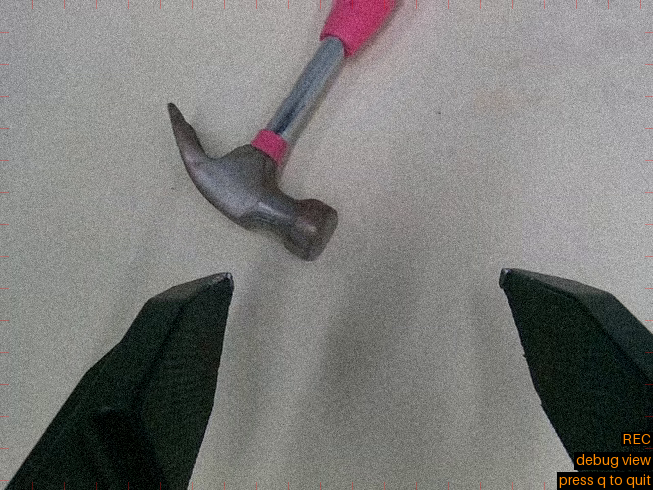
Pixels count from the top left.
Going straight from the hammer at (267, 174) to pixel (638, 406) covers 113 mm.
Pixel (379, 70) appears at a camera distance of 155 mm.
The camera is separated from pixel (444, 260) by 135 mm.
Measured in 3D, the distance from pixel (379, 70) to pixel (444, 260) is 78 mm.
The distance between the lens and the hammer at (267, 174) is 136 mm.
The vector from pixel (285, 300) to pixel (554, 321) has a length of 85 mm.
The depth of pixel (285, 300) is 139 mm.
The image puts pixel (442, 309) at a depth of 131 mm.
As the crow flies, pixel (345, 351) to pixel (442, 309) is 35 mm.
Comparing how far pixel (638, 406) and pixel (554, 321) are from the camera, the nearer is pixel (638, 406).
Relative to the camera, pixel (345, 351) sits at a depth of 133 mm.
